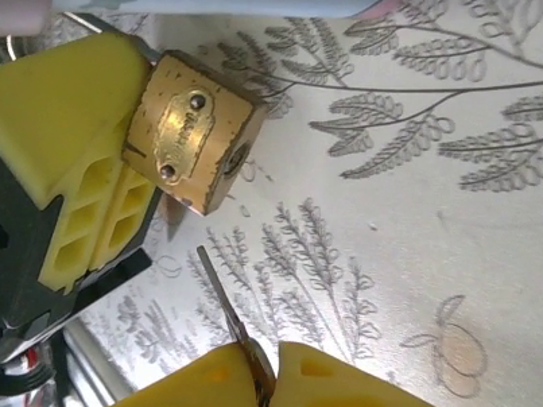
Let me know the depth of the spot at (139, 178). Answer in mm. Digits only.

137

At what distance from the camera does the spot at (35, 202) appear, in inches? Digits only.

4.3

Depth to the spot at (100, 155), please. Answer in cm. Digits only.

11.7

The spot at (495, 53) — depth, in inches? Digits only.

3.1

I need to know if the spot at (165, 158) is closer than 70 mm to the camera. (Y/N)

N

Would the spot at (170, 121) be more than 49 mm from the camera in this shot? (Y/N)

Y

